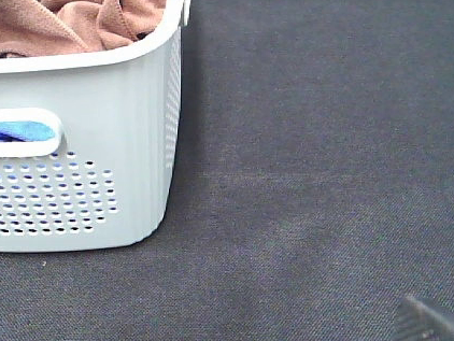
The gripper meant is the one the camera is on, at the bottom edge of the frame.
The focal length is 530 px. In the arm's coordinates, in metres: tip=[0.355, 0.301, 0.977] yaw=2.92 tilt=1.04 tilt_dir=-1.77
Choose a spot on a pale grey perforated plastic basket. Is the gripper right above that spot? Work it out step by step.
Pale grey perforated plastic basket: pixel (131, 124)
Where the gripper would land: below the image
Gap right in the image ~ -0.031 m
Gap up in the image ~ 0.185 m
Image right, in the arm's axes = (cos(yaw), sin(yaw)) = (cos(2.92), sin(2.92)) = (-0.976, 0.220)
Image up, in the arm's axes = (-sin(yaw), cos(yaw)) = (-0.220, -0.976)
Move = gap right * image right + gap up * image up = -0.031 * (-0.976, 0.220) + 0.185 * (-0.220, -0.976) = (-0.010, -0.187) m
Target = tip + move = (0.355, 0.301) + (-0.010, -0.187) = (0.345, 0.114) m
Length of the move = sqrt((-0.010)**2 + (-0.187)**2) = 0.187 m
Lined up (within 0.02 m)? 0.187 >= 0.02, so no
